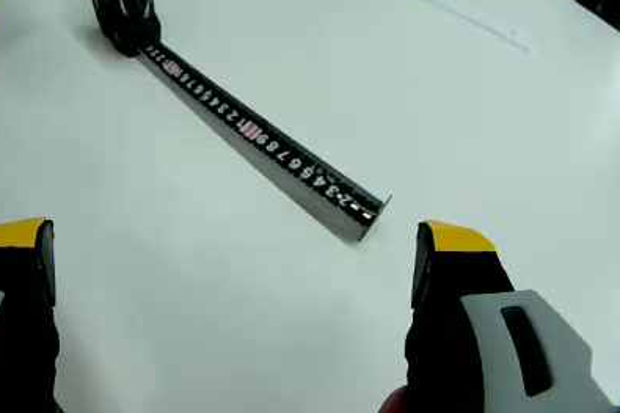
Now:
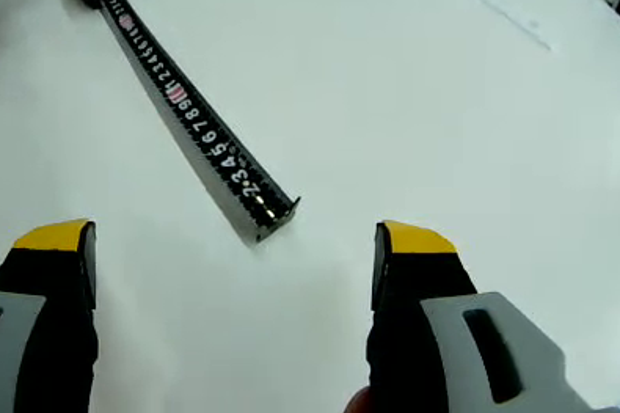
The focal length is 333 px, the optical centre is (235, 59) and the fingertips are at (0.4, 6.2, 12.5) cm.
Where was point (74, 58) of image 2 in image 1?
[119, 103]
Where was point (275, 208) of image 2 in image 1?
[369, 209]
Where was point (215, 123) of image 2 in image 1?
[297, 151]
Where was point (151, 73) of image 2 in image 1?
[218, 114]
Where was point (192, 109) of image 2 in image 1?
[270, 142]
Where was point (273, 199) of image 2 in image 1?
[365, 203]
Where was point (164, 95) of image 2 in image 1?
[239, 133]
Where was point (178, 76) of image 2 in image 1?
[247, 114]
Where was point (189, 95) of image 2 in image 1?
[264, 130]
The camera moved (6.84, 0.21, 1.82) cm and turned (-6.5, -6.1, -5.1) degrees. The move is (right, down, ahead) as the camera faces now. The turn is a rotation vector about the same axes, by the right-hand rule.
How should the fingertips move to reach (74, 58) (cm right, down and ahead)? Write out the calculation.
Match in image 1: (119, 103)
Lens distortion: too large to triangulate
Estimated depth ≈ 24.8 cm
Right of the camera ≈ -13.1 cm
Down from the camera ≈ -0.1 cm
From the fingertips = (right, down, depth) - fingertips = (-13.1, -0.1, 24.8) - (0.4, 6.2, 12.5) = (-13.5, -6.3, 12.3) cm
Would the fingertips close on that exact spot? no
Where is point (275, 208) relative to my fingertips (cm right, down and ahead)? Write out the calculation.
Match in image 1: (369, 209)
Lens distortion: too large to triangulate
Estimated depth ≈ 15.1 cm
Right of the camera ≈ 2.0 cm
Down from the camera ≈ 7.3 cm
From the fingertips = (right, down, depth) - fingertips = (2.0, 7.3, 15.1) - (0.4, 6.2, 12.5) = (1.6, 1.1, 2.6) cm
Would the fingertips close on that exact spot? no
